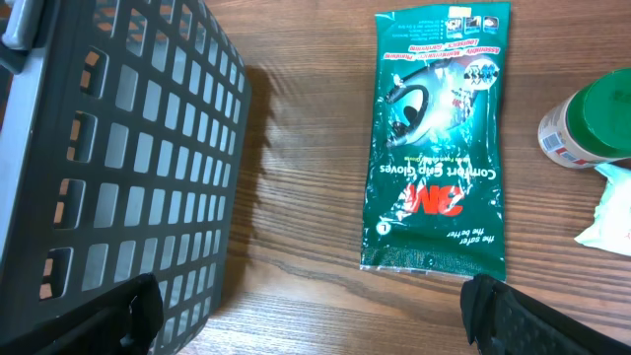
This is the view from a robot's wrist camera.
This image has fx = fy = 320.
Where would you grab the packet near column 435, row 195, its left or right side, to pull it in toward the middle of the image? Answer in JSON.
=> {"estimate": "left"}
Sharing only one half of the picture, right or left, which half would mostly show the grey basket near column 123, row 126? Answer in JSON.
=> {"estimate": "left"}
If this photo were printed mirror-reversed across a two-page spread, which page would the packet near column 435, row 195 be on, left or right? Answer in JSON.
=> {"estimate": "left"}
